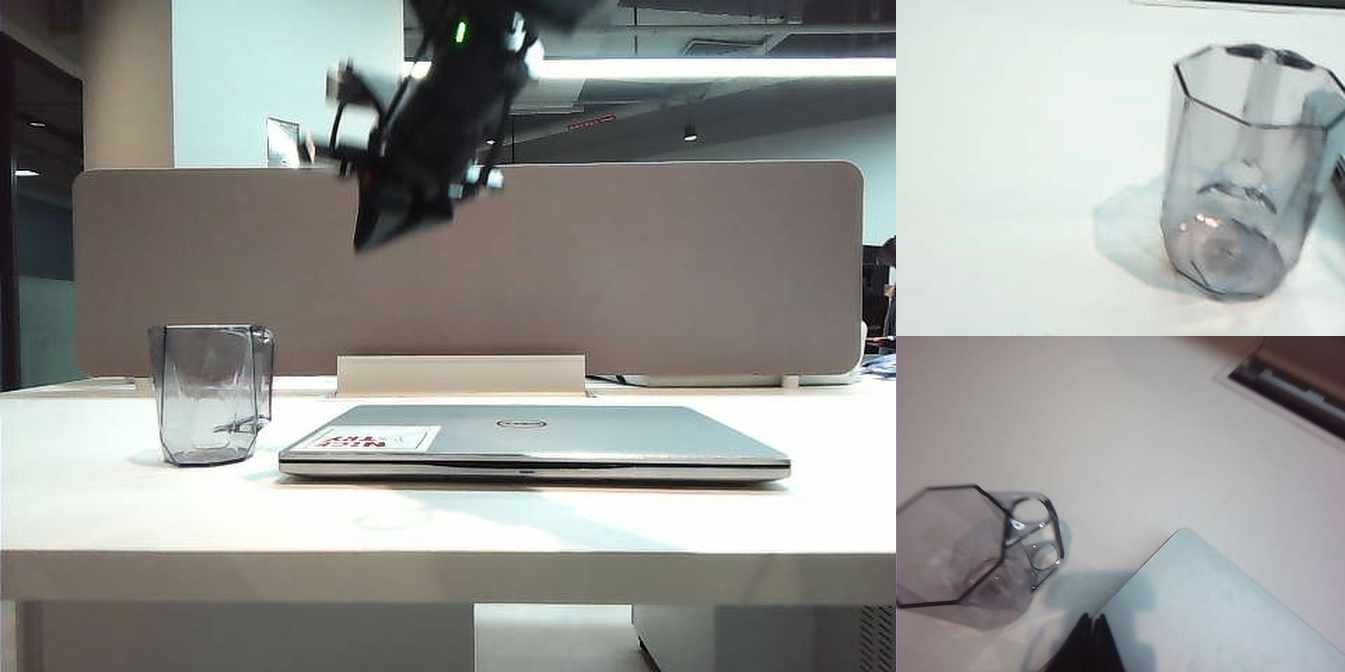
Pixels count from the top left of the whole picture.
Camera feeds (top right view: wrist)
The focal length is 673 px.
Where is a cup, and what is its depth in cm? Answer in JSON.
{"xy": [1253, 168], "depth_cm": 28.7}
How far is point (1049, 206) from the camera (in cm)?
37.8
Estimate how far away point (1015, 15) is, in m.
0.609
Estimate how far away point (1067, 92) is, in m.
0.492
